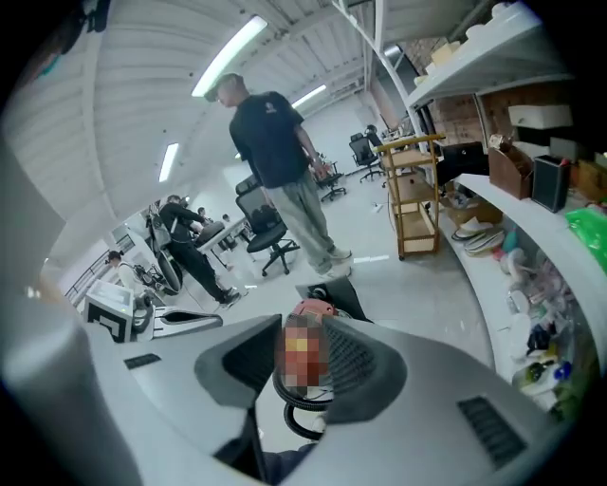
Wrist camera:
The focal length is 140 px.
Prompt: the point at (x=365, y=158) or the point at (x=270, y=260) nearer to camera
Response: The point at (x=270, y=260)

Prompt: Which is farther from the spot the photo was taken from, the point at (x=239, y=128) or the point at (x=266, y=300)?
Response: The point at (x=266, y=300)

Prompt: How far back from the lens is the point at (x=275, y=284)?
Response: 1.54 m

Prompt: How far back from the lens is the point at (x=236, y=255)?
Response: 3.30 m

Prompt: what is distance of the point at (x=399, y=294) to the camera
Response: 0.77 m

